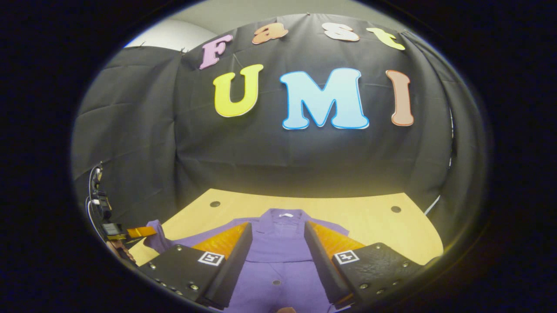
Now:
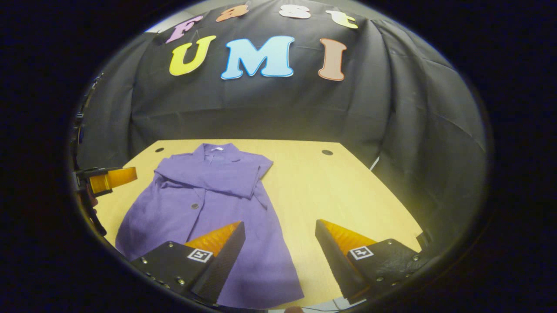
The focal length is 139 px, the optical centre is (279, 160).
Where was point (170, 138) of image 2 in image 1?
[226, 189]
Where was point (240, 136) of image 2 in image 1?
[307, 195]
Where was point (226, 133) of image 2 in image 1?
[291, 192]
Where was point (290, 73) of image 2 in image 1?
[366, 124]
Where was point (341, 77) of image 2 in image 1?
[411, 121]
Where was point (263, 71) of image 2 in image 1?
[333, 121]
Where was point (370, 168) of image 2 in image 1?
[427, 213]
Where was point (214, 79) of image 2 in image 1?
[274, 127]
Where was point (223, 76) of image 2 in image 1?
[285, 125]
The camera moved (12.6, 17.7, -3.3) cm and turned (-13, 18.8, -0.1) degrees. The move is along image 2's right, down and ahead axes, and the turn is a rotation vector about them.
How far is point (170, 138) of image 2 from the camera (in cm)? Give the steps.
Match in image 1: (226, 189)
Lens distortion: too large to triangulate
Estimated depth ~ 66.2 cm
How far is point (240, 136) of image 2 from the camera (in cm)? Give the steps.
Match in image 1: (307, 195)
Lens distortion: too large to triangulate
Estimated depth ~ 70.7 cm
